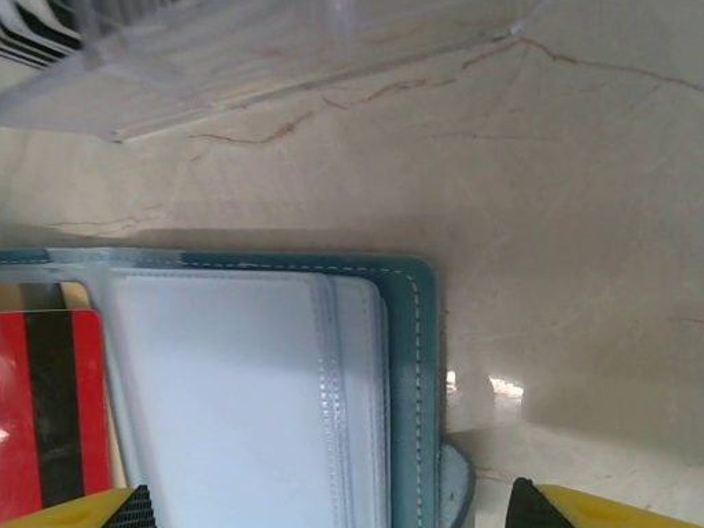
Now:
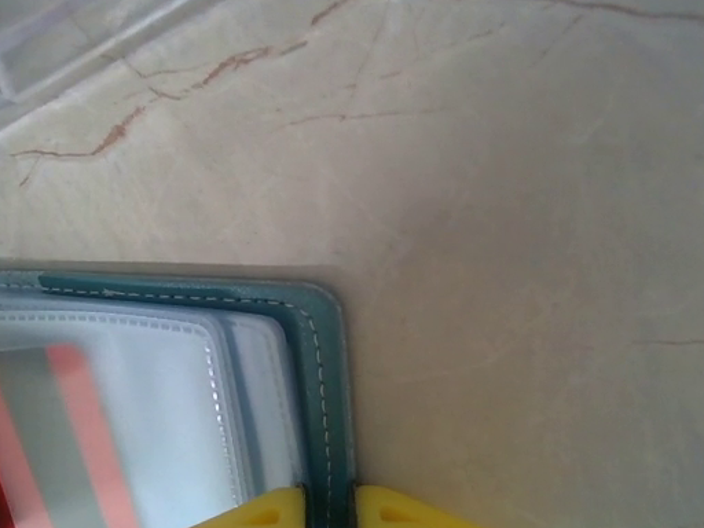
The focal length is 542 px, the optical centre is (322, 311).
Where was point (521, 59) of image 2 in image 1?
[614, 110]
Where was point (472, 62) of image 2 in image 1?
[577, 108]
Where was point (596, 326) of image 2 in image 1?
[642, 305]
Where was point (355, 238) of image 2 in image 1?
[468, 226]
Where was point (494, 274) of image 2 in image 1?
[571, 261]
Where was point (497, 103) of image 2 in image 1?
[591, 138]
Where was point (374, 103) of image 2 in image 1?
[500, 129]
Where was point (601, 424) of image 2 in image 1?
[637, 380]
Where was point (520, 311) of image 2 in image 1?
[587, 290]
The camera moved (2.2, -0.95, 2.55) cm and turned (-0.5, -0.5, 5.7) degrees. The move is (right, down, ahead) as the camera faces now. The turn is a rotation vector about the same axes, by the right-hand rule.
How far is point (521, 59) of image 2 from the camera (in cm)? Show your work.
Same point in image 1: (614, 110)
Lens distortion: small
Corrected for the turn = (614, 110) rotated by (0.5, 0.5, -5.7) degrees = (599, 75)
Disparity in x = 599 - 521 = 78 px
Pixels from centre = 599 - 322 = 277 px
Depth = (focal length * move right - pixels from centre * move ahead) / disparity = (542 * 2.2 - 277 * 2.55) / 78 = (1192.4 - 706.35) / 78 = 486.05 / 78 = 6.2 cm
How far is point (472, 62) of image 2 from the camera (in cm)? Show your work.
Same point in image 1: (577, 108)
Lens distortion: small
Corrected for the turn = (577, 108) rotated by (0.5, 0.5, -5.7) degrees = (562, 77)
Disparity in x = 562 - 472 = 90 px
Pixels from centre = 562 - 322 = 240 px
Depth = (focal length * move right - pixels from centre * move ahead) / disparity = (542 * 2.2 - 240 * 2.55) / 90 = (1192.4 - 612) / 90 = 580.4 / 90 = 6.4 cm
